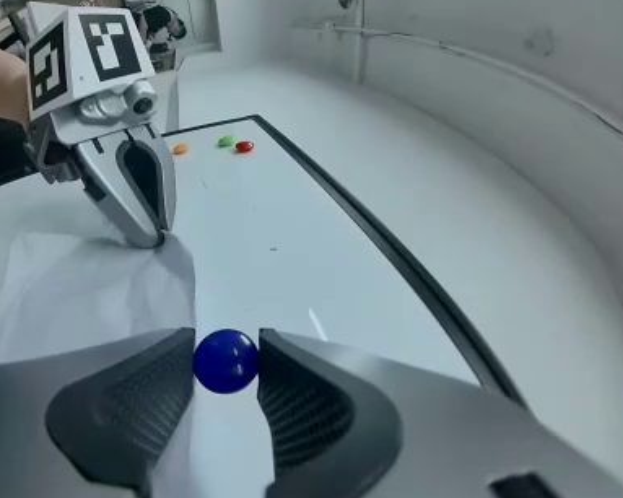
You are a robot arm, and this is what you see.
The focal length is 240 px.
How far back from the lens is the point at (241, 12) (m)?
2.16

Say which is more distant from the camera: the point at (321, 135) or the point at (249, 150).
point at (321, 135)

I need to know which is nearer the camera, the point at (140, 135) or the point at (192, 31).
point at (140, 135)

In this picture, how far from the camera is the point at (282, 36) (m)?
2.59

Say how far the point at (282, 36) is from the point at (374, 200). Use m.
3.13

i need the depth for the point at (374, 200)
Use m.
0.94

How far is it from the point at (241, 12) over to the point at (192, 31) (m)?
1.05

